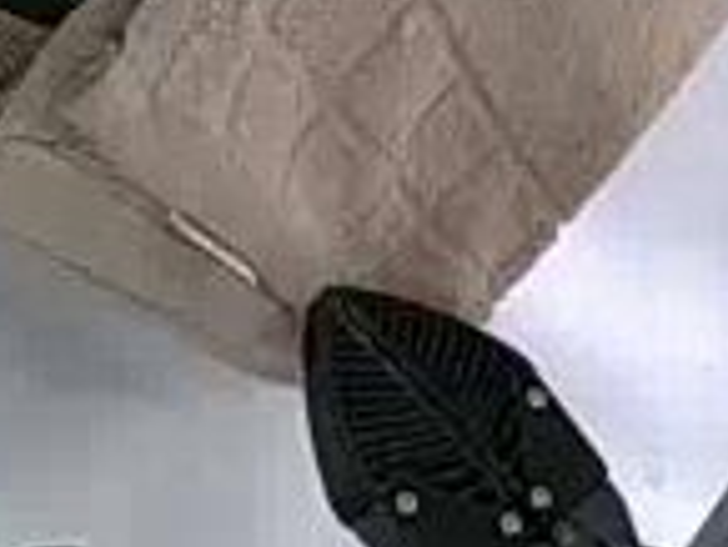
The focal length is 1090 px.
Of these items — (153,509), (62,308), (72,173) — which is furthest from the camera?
(153,509)

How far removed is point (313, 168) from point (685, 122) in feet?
0.842

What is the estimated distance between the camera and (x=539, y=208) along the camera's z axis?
12.14 inches

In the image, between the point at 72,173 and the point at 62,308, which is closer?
the point at 72,173

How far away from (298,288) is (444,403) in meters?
0.046

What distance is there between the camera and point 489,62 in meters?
0.267

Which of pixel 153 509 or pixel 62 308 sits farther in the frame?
pixel 153 509

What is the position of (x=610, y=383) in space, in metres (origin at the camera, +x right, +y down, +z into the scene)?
(0.120, 0.054, 0.518)

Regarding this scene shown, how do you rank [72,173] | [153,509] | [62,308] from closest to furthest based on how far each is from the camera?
1. [72,173]
2. [62,308]
3. [153,509]

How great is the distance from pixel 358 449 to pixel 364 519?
1.8cm

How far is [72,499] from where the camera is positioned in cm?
28.6

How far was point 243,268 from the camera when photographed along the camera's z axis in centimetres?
25.9

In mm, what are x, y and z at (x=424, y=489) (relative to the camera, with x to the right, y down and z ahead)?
(15, 50, 252)

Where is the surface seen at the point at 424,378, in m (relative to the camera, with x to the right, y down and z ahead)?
(0.015, 0.026, 0.263)

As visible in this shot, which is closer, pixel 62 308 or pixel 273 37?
pixel 273 37

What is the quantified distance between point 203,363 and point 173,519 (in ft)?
0.168

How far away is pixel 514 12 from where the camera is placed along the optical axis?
10.42 inches

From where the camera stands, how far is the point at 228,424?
0.318 m

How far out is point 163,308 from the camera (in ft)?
0.851

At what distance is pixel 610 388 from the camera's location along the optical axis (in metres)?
0.520

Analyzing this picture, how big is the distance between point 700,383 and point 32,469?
44.2 cm

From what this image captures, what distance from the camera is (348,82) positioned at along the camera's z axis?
0.245 m

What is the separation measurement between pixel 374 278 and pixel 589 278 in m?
0.190
